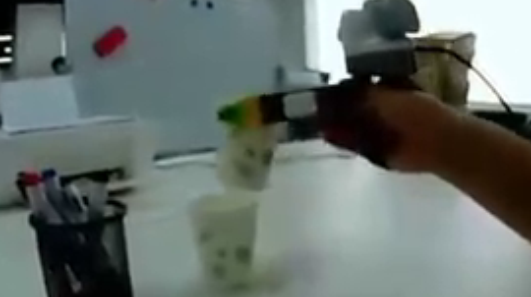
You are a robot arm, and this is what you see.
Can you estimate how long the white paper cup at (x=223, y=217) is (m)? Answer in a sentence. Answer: Lengthwise, the white paper cup at (x=223, y=217) comes in at around 0.098 metres.
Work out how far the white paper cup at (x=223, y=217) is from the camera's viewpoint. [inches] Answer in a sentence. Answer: The z-distance from the camera to the white paper cup at (x=223, y=217) is 15.1 inches.
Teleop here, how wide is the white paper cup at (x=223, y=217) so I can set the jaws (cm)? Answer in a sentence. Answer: A grasp on the white paper cup at (x=223, y=217) requires a jaw opening of about 5.7 centimetres.
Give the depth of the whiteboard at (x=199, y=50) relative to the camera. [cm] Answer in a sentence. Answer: The distance between the lens and the whiteboard at (x=199, y=50) is 142.2 centimetres.
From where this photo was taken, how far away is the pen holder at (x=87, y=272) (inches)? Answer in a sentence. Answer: The pen holder at (x=87, y=272) has a depth from the camera of 12.5 inches.
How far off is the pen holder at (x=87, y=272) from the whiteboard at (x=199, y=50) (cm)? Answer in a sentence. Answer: The distance from the whiteboard at (x=199, y=50) to the pen holder at (x=87, y=272) is 123.5 centimetres.
